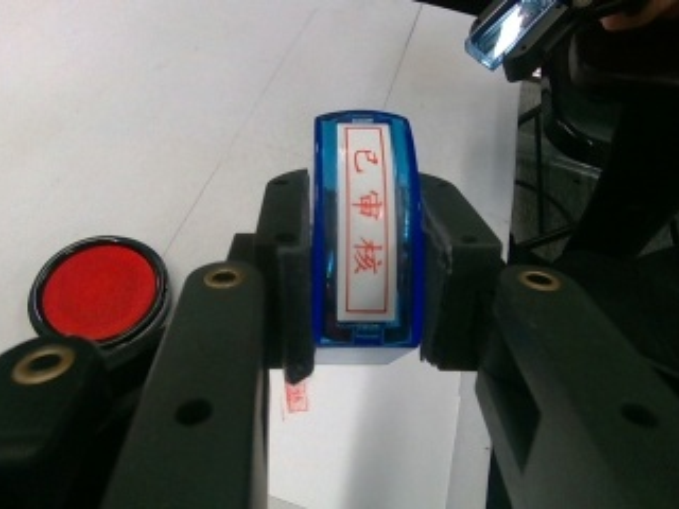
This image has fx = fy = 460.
Input: Where in the image do you see a stamp, and how far from the camera (in cm)? (Use "n/a" if it's out of view.)
Output: (368, 225), 10 centimetres
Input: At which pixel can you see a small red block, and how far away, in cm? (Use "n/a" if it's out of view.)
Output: n/a
Input: Answer this for the image: point (1, 43) closer to the camera than point (363, 418)? Return a boolean.
Output: false
Input: Please tell me the depth of point (376, 219) as seen from the camera.
Output: 10 centimetres
